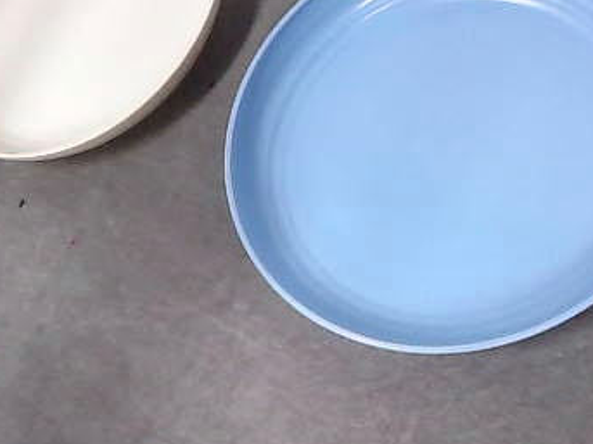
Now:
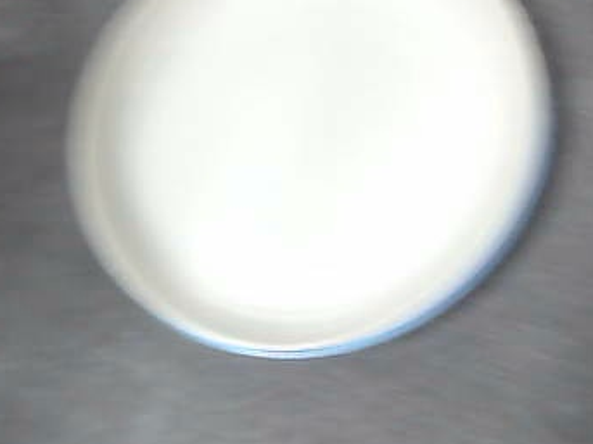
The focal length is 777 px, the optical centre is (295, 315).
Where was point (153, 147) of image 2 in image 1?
[287, 119]
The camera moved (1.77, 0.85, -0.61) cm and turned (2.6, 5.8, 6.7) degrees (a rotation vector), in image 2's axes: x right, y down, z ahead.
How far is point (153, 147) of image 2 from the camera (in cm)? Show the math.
In image 1: (287, 119)
Lens distortion: small
Without the rotation = (287, 119) rotated by (-2.6, -5.8, -6.7) degrees = (188, 162)
Disparity in x = 188 - 153 = 35 px
Pixels from centre = 188 - 295 = -107 px
Depth = (focal length · move right - pixels from centre · move ahead) / disparity = (777 · 1.77 - (-107) · (-0.61)) / 35 = (1375.29 - 65.27) / 35 = 1310.02 / 35 = 37.4 cm
